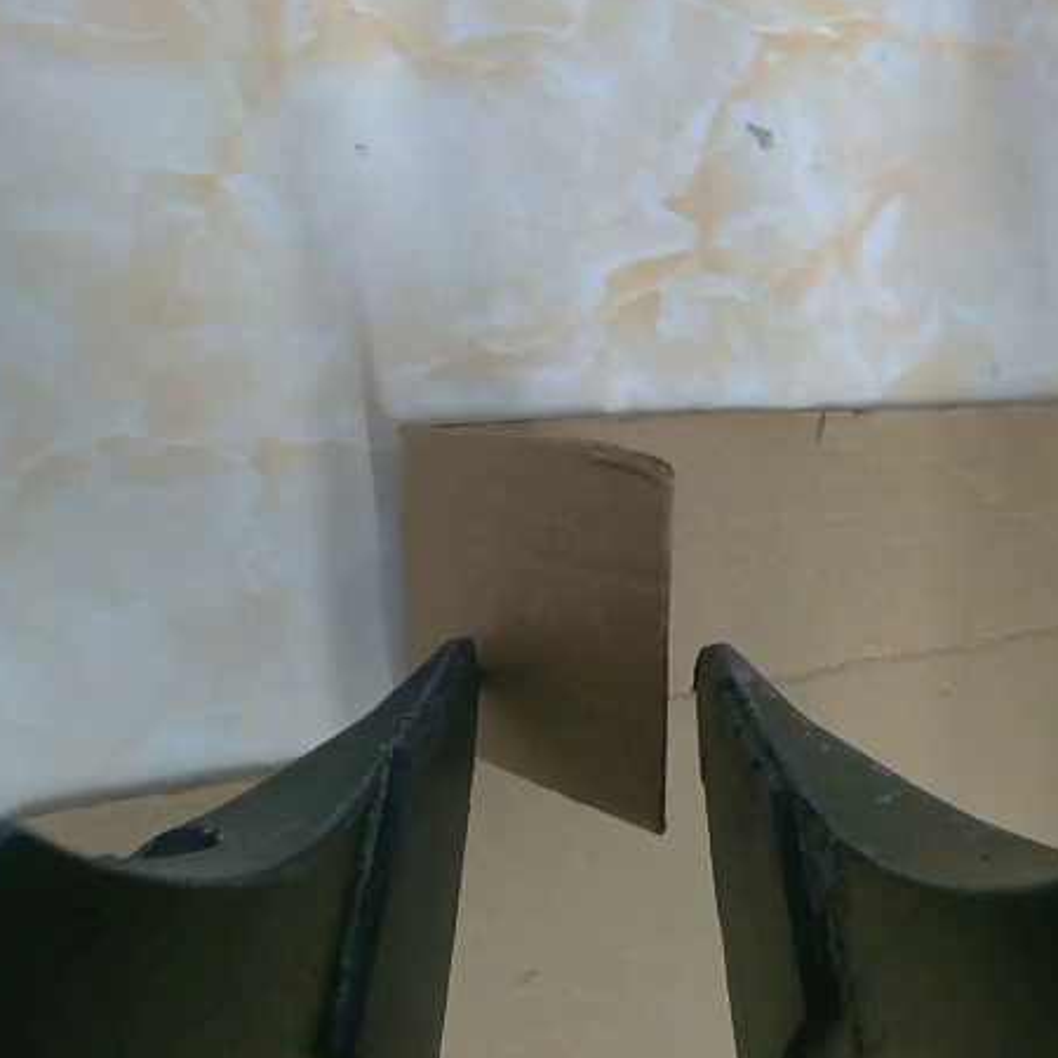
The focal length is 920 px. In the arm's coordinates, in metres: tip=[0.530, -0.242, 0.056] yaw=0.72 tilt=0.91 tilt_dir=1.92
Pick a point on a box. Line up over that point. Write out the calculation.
Box: at (1033, 603)
Spot straight below the gripper: (598, 669)
Error right in the image ≈ 0.142 m
Error up in the image ≈ 0.001 m
Image right, in the arm's axes = (cos(yaw), sin(yaw)) = (cos(0.72), sin(0.72)) = (0.752, 0.659)
Image up, in the arm's axes = (-sin(yaw), cos(yaw)) = (-0.659, 0.752)
Move = error right × image right + error up × image up = 0.142 × (0.752, 0.659) + 0.001 × (-0.659, 0.752) = (0.106, 0.094) m
Target = tip + move = (0.530, -0.242) + (0.106, 0.094) = (0.636, -0.148) m
Length of the move = √(0.106² + 0.094²) = 0.142 m
Lined up before moving (within 0.02 m)? 0.142 ≥ 0.02, so no
